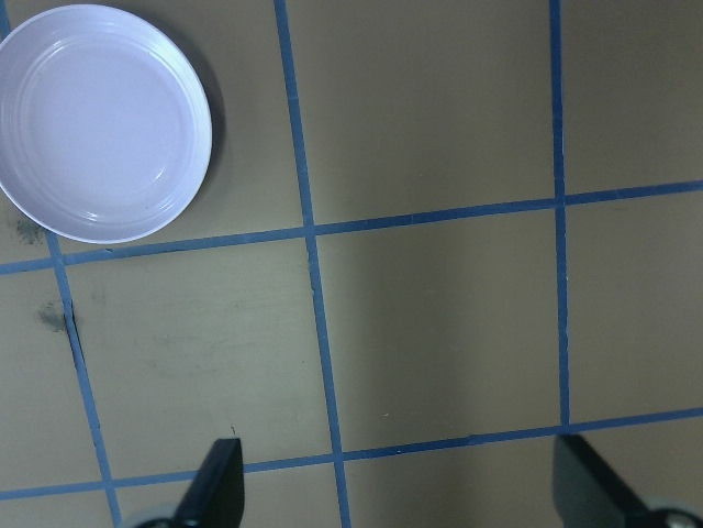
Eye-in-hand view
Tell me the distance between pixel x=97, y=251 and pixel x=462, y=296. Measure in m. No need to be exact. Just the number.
0.35
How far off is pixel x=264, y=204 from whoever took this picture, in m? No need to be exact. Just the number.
0.48
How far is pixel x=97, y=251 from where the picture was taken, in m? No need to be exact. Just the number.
0.48
